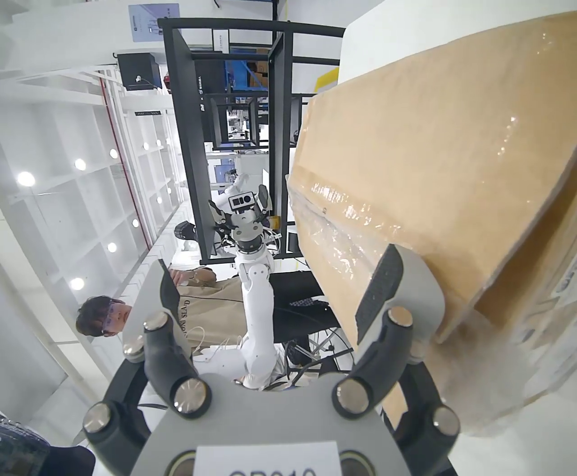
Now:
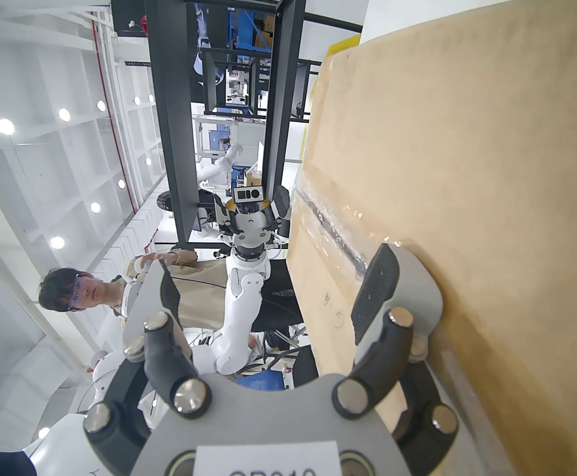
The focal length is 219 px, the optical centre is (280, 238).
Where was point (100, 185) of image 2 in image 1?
[115, 226]
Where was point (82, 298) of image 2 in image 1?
[115, 321]
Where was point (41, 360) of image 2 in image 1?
[63, 404]
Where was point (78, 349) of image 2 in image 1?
[99, 390]
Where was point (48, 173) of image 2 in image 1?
[68, 218]
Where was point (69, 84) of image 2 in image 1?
[83, 137]
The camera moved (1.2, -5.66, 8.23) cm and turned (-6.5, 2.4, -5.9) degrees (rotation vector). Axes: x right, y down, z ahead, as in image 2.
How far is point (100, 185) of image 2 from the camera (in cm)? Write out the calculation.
Same point in image 1: (115, 226)
Lens distortion: too large to triangulate
Estimated depth ≈ 417.6 cm
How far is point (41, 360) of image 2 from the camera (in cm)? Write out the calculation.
Same point in image 1: (63, 404)
Lens distortion: too large to triangulate
Estimated depth ≈ 326.4 cm
